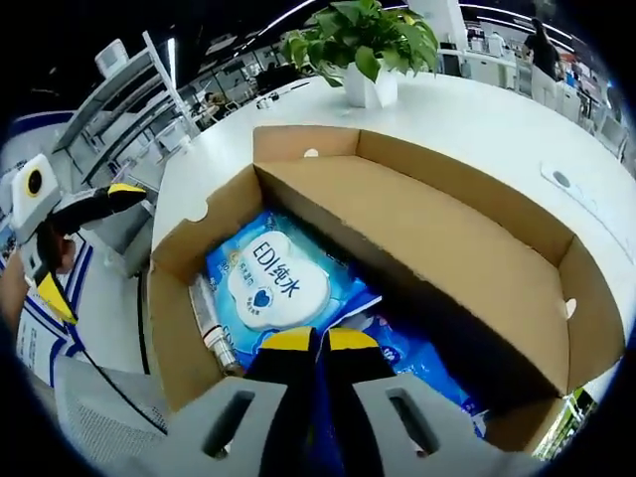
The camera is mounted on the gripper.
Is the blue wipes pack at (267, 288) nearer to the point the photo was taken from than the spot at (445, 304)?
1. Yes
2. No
2.
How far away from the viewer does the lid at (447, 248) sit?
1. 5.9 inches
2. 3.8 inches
2.
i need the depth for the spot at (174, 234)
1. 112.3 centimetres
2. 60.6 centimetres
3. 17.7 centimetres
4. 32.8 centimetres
3.
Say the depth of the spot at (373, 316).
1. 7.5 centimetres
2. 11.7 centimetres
2.
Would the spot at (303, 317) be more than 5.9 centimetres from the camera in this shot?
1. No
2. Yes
2.
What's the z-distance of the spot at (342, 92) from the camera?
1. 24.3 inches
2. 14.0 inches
1.
